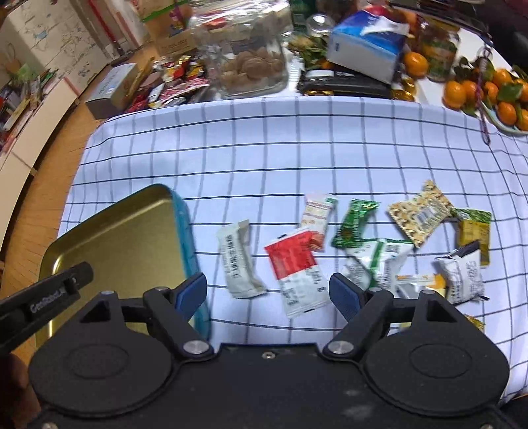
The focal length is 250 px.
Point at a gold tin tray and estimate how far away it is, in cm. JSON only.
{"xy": [129, 243], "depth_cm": 29.3}
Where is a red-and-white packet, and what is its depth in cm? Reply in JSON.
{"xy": [303, 285], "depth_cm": 21.8}
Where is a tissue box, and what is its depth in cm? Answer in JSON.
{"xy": [367, 44], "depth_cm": 25.4}
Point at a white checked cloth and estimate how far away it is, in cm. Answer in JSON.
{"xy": [239, 160], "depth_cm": 30.5}
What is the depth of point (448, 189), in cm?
23.4
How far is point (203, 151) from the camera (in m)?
0.31
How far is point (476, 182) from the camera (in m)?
0.23
